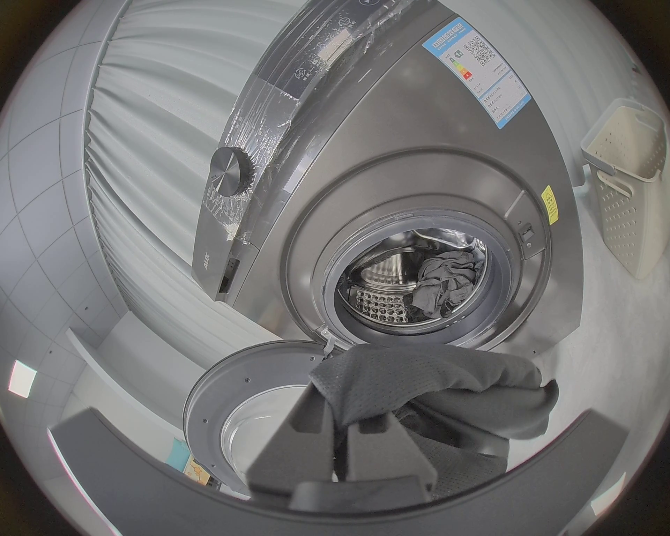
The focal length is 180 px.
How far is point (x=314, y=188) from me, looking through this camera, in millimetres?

Close to 193 millimetres.

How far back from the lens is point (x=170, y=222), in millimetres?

That's 803 millimetres.

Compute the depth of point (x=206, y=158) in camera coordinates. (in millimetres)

About 587 millimetres.

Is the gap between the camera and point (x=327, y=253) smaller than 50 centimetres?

yes

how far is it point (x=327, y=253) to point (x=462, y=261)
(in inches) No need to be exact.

Best guess: 15 inches.

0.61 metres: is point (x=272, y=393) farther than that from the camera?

no

